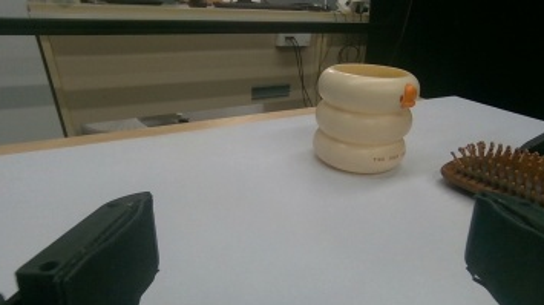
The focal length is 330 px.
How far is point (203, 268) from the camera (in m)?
0.22
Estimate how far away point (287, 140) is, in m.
0.43
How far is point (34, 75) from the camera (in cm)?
115.3
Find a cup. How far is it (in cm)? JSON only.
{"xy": [365, 118], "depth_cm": 32.2}
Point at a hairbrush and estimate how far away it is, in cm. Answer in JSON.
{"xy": [526, 173], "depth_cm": 29.6}
